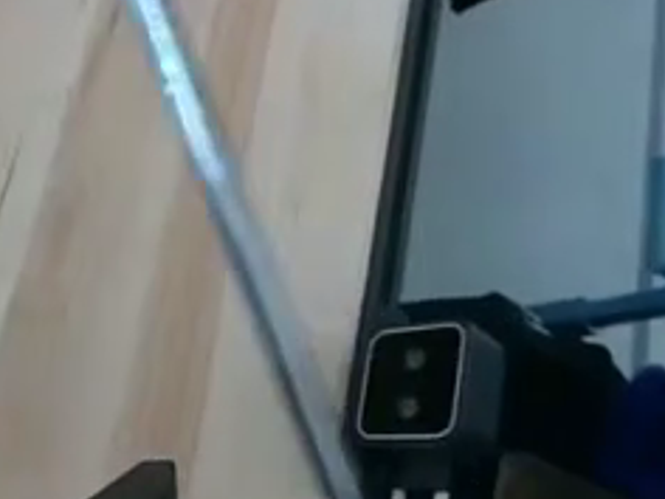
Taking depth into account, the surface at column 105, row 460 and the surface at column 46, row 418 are 2.4 cm apart.
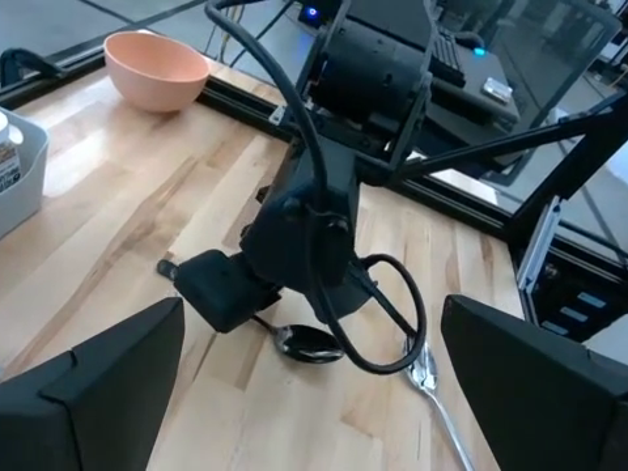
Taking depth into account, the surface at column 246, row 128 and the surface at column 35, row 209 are 35.7 cm apart.
